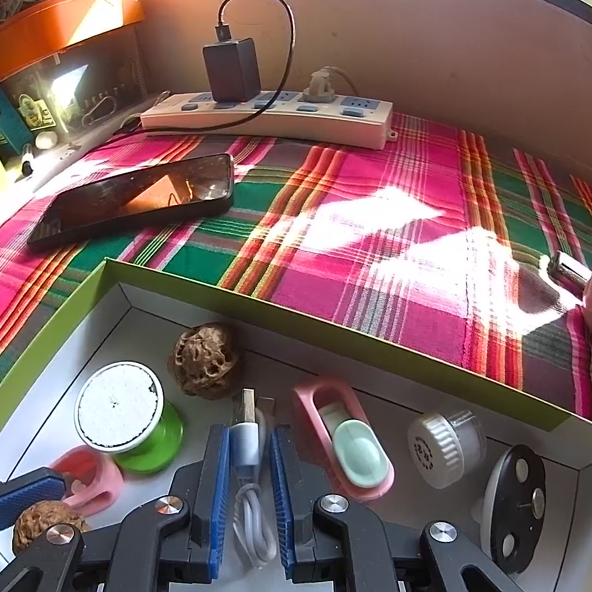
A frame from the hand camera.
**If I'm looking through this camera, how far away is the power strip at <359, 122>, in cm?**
23.6 centimetres

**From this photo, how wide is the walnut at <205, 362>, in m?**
0.027 metres

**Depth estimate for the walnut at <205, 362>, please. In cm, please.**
12.5 centimetres

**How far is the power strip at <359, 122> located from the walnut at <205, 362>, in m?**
0.242 metres

